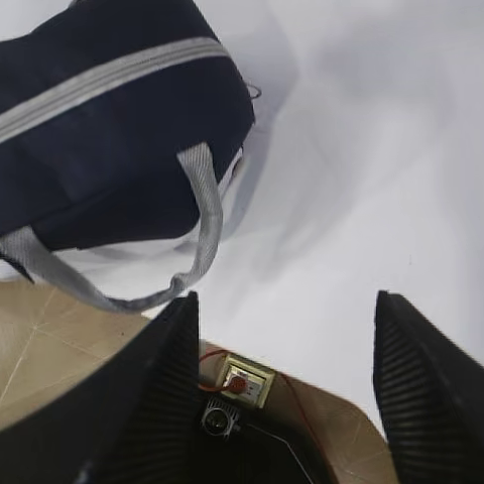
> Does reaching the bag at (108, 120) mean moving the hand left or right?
Left.
